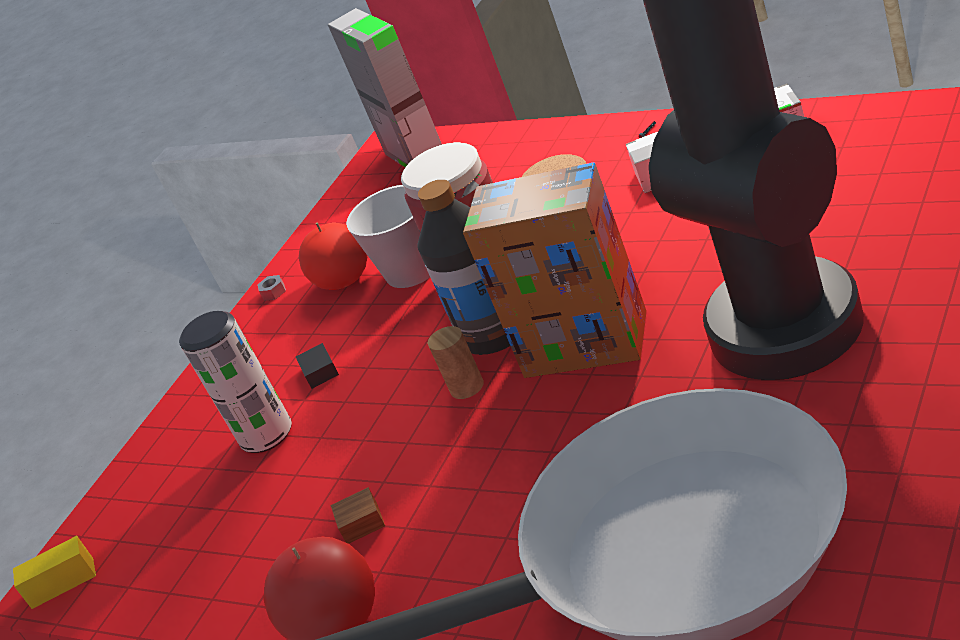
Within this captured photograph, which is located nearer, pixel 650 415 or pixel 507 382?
pixel 650 415

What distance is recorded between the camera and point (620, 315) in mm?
1205

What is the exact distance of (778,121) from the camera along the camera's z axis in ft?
3.443

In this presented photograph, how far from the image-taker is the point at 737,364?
3.805ft

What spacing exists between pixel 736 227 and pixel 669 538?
23.9cm

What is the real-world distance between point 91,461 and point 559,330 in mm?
1888

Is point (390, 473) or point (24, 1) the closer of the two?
point (390, 473)

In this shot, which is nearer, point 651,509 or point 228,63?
point 651,509

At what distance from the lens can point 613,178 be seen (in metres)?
1.482

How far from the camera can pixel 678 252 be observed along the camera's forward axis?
133.9 centimetres

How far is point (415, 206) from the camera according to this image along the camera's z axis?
1335 mm

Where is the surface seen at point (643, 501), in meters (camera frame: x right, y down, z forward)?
(0.125, 0.139, 1.091)

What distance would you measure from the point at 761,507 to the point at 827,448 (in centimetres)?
6.8

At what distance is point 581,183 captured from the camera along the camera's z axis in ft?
3.849

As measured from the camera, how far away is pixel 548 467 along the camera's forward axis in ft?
3.595

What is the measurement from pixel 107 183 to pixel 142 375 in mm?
1037

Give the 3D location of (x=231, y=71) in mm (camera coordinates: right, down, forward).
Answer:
(-746, -746, 4275)
